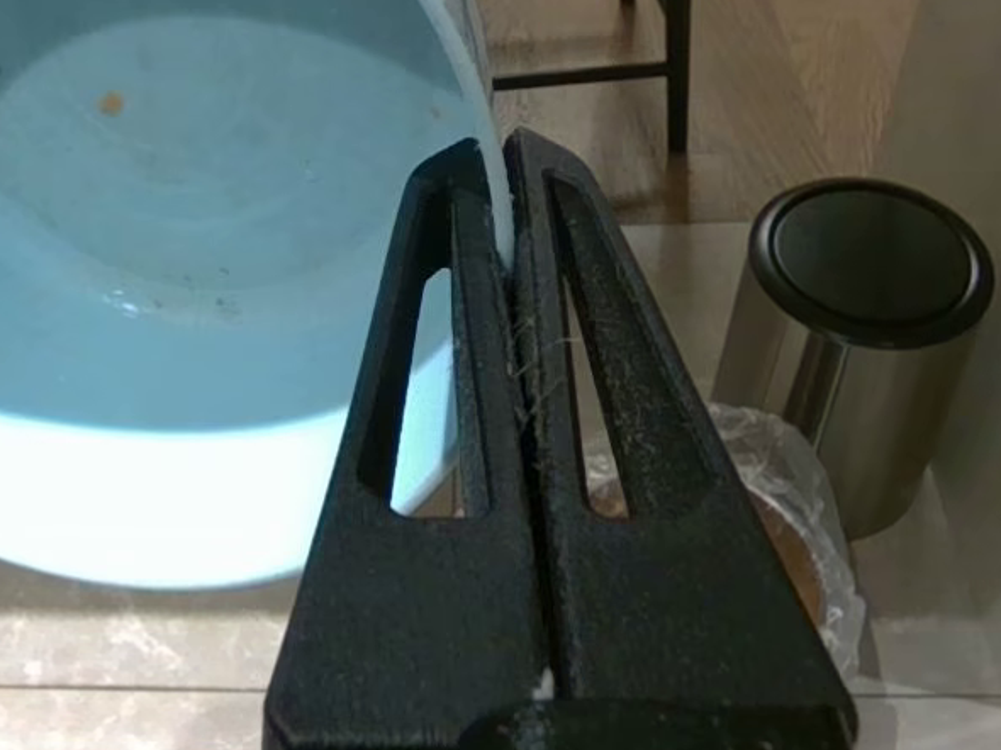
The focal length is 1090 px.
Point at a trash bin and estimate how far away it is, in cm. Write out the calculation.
Location: (869, 268)
Endpoints: (733, 308), (951, 389)
Span in pixels = sqrt((951 - 733)**2 + (389 - 308)**2) = 233 px
Physical span ~ 19.6 cm
Distance from the camera = focal length * physical span / span in pixels = 1090 * 19.6 / 233 = 91.7 cm
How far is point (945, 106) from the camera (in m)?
1.085
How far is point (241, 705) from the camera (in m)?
1.026
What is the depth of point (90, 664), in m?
1.067
